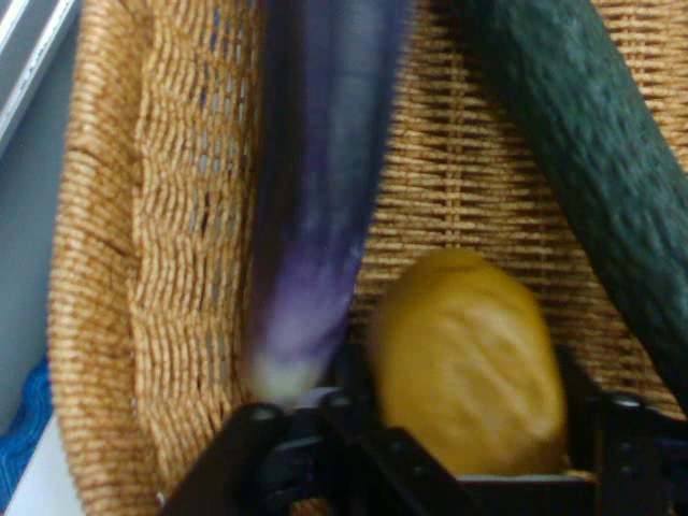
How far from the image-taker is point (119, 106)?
0.180 metres

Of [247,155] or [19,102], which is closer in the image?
[247,155]

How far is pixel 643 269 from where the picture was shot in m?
0.170

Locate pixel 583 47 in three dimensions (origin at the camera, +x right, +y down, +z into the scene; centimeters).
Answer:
(6.6, -5.8, 18.1)

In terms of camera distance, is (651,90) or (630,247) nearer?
(630,247)

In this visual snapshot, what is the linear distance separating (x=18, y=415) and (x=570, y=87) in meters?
0.447

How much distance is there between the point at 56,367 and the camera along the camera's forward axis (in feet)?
0.506

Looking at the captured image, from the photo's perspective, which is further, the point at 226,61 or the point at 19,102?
the point at 19,102

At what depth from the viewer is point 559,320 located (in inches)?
8.34

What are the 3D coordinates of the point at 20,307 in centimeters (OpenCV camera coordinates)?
(-23.1, 3.6, 46.9)

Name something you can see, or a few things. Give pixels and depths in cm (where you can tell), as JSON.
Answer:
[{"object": "dark green cucumber", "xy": [602, 162], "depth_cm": 17.5}, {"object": "fruit", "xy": [469, 367]}, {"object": "purple eggplant", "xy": [323, 162]}]

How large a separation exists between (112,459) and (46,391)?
346mm

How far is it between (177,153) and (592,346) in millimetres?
144

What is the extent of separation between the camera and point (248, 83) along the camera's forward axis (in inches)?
8.39

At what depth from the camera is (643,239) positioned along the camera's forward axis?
170 millimetres

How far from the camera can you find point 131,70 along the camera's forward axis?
186 millimetres

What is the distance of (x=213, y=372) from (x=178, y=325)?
0.017m

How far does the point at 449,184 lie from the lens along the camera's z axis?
0.222 metres
